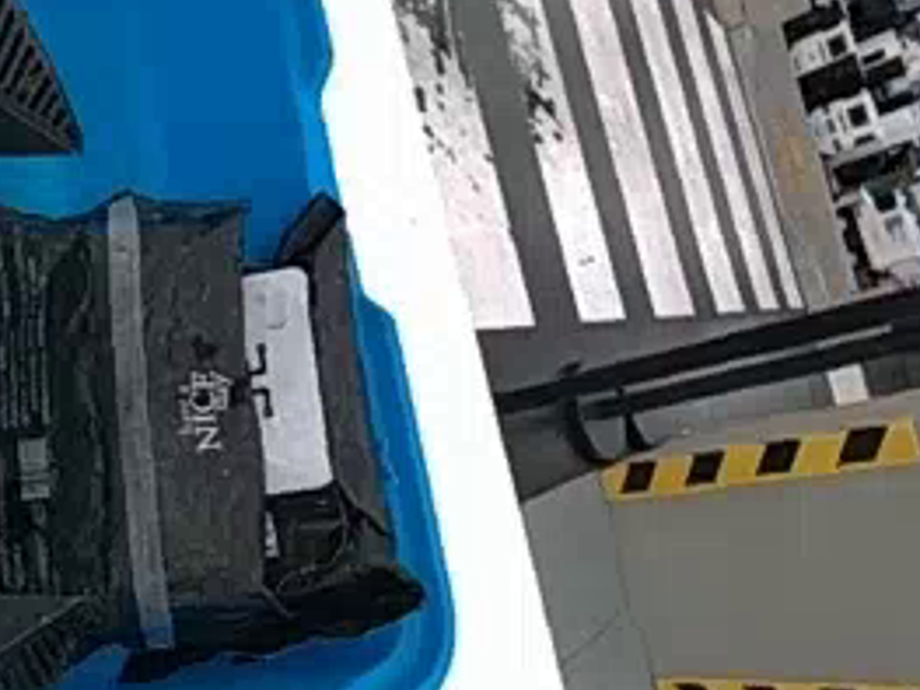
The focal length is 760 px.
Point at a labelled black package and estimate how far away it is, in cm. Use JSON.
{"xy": [99, 450], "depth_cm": 18.9}
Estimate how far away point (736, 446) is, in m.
2.061
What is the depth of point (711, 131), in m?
4.637
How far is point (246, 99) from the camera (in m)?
0.258
